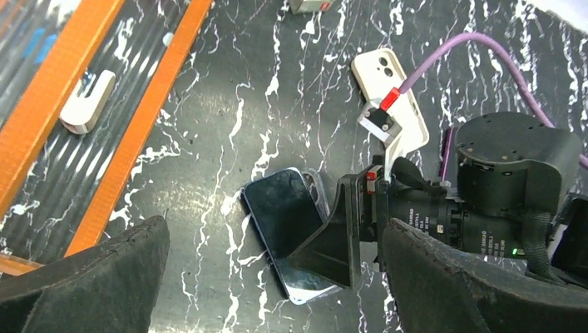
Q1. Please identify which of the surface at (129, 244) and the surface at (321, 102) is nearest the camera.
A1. The surface at (129, 244).

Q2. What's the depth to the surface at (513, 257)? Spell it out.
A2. Two hundred seventy-three millimetres.

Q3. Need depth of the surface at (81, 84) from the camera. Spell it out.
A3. Three hundred twenty-six millimetres.

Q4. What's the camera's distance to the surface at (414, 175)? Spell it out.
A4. Three hundred thirty-three millimetres.

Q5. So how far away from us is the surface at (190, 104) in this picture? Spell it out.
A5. Four hundred six millimetres.

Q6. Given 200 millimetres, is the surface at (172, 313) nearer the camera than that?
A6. No.

